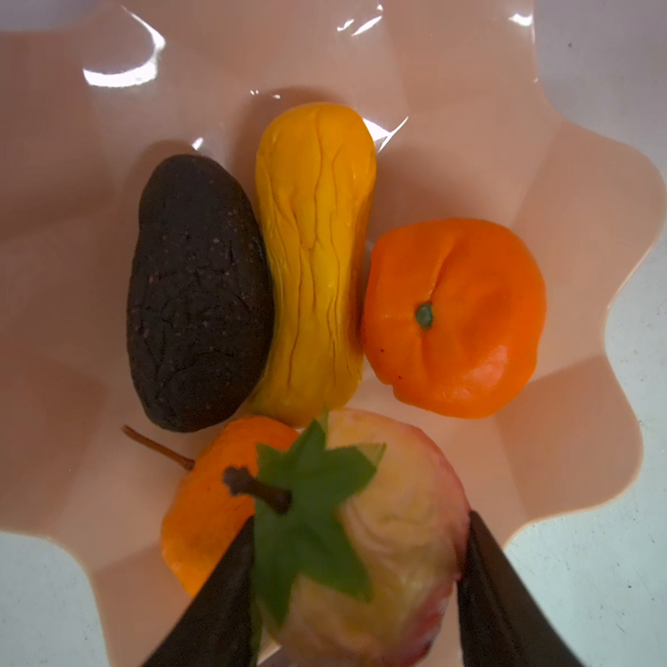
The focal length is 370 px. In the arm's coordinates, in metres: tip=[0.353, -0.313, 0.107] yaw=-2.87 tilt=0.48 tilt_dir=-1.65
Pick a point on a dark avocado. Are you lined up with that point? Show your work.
Dark avocado: at (202, 297)
Going straight down, the gripper lands at: (348, 543)
Error right in the picture ≈ -0.041 m
Error up in the picture ≈ 0.060 m
Picture right, in the arm's axes = (cos(yaw), sin(yaw)) = (cos(-2.87), sin(-2.87)) = (-0.963, -0.268)
Picture up, in the arm's axes = (-sin(yaw), cos(yaw)) = (0.268, -0.963)
Move = error right × picture right + error up × picture up = -0.041 × (-0.963, -0.268) + 0.060 × (0.268, -0.963) = (0.056, -0.047) m
Goal = tip + move = (0.353, -0.313) + (0.056, -0.047) = (0.409, -0.360) m
Distance to move = √(0.056² + (-0.047)²) = 0.073 m
Lined up (within 0.02 m)? 0.073 ≥ 0.02, so no
